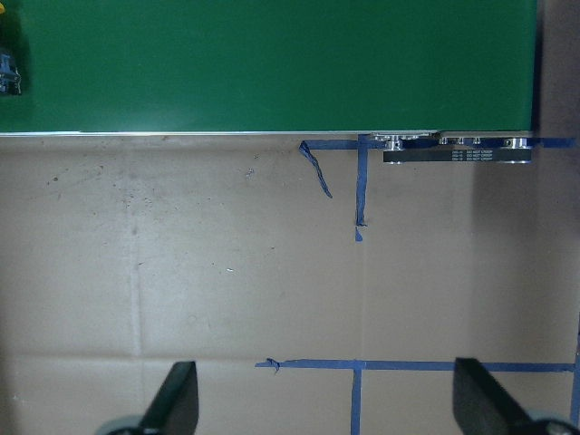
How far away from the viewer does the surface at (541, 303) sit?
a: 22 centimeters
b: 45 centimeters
b
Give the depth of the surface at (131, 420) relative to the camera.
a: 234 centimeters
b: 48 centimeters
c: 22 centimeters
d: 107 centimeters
b
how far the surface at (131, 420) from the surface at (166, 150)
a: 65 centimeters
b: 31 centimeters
b
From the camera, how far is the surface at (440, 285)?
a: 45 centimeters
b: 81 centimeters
a
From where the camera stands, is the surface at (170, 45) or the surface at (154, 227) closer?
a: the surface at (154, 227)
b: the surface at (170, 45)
b
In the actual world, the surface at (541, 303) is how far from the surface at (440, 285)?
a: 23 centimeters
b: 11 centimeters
b
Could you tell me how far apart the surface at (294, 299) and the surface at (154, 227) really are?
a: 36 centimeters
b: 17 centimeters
b
